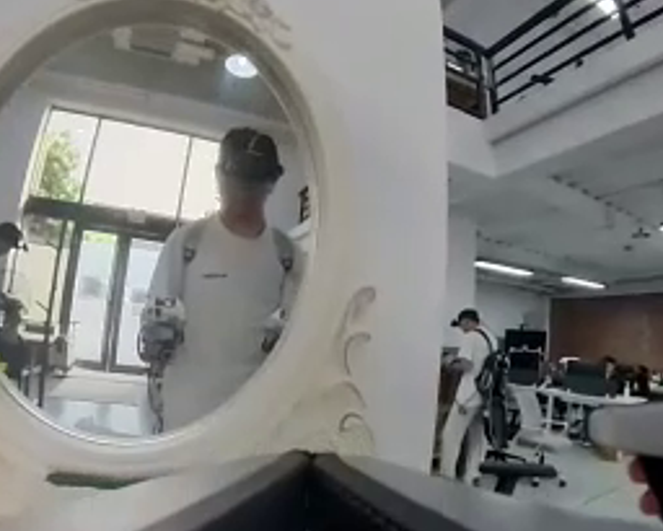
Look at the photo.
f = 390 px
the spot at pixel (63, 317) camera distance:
41 cm
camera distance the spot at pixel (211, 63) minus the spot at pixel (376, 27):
-13 cm
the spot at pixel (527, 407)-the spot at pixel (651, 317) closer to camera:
The spot at pixel (527, 407)
